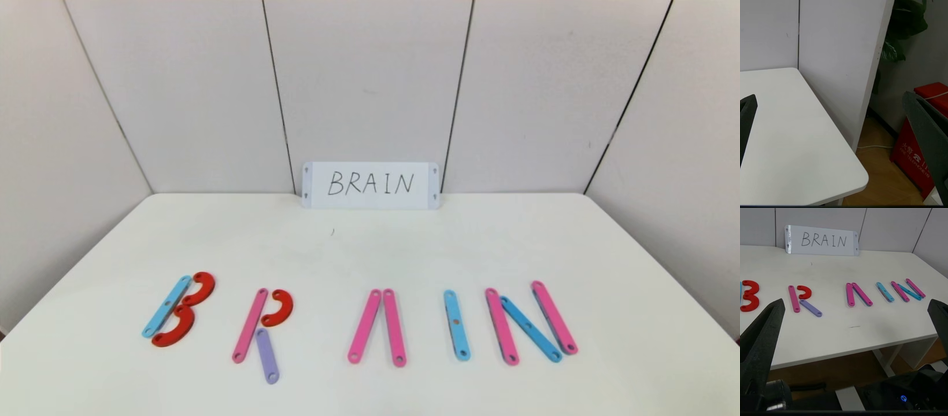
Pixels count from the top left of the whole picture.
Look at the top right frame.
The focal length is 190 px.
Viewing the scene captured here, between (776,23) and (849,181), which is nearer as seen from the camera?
(849,181)

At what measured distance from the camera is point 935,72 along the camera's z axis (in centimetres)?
121.4

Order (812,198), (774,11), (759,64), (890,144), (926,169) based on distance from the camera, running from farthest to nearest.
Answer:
(890,144) → (926,169) → (759,64) → (774,11) → (812,198)

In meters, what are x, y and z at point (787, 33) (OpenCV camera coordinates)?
(-0.226, -0.279, 0.725)

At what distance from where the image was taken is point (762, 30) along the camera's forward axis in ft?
2.208

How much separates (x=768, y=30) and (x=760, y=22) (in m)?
0.040

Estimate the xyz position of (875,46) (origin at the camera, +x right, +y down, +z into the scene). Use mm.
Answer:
(76, -144, 487)

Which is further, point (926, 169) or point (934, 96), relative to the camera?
point (926, 169)

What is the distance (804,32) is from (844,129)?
40.3 cm

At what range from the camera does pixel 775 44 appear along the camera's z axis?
722 mm

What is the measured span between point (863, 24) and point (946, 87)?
0.848 m

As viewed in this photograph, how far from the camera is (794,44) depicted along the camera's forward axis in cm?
76.0

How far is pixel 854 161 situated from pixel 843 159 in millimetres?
24

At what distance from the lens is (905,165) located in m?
1.270

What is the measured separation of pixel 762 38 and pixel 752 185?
56.0cm

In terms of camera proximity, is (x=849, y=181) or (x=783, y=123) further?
(x=783, y=123)

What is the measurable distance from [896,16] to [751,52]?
24.33 inches

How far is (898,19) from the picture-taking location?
841 millimetres

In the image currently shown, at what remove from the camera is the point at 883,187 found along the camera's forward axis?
3.889ft

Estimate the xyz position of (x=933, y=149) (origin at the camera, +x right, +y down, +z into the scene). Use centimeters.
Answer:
(4.4, 2.3, 10.0)

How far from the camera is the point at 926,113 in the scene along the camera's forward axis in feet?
0.356

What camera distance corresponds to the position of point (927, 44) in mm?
1224

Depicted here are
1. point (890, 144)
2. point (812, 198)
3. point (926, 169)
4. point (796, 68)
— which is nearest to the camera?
point (812, 198)
